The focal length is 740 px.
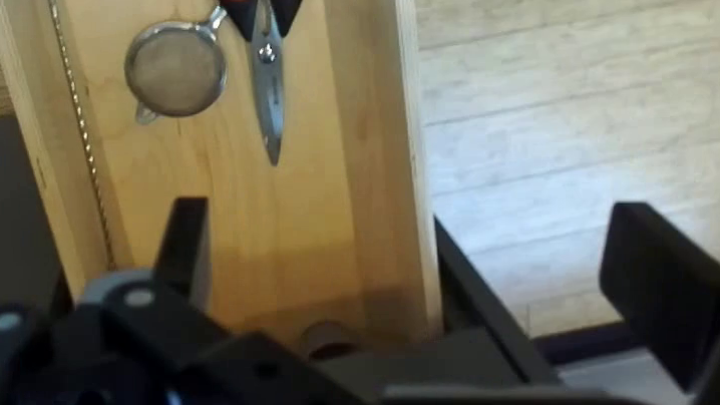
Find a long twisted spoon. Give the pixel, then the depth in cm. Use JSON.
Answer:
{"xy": [75, 92], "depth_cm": 53.2}

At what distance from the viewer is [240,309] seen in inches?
25.47

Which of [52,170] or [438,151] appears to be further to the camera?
[438,151]

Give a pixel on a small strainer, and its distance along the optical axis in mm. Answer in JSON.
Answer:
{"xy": [175, 70], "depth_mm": 546}

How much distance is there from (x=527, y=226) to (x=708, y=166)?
0.35 meters

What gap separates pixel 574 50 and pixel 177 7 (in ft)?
2.95

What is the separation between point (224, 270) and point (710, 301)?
1.720ft

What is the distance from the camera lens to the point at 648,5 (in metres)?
1.27

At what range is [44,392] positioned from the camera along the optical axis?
10.5 cm

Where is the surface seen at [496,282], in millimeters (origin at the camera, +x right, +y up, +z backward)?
(253, -148, -1451)

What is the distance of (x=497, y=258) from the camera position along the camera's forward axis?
4.685 feet

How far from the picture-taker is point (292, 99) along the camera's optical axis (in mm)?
578

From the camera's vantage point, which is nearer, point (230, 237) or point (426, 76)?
point (230, 237)

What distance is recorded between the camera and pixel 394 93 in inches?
20.94

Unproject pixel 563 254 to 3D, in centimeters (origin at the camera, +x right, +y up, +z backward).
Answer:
(37.5, -9.4, -145.7)

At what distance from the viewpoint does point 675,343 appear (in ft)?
0.47

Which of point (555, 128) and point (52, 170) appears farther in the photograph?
point (555, 128)

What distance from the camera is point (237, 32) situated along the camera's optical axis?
545 millimetres

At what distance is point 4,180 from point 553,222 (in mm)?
980
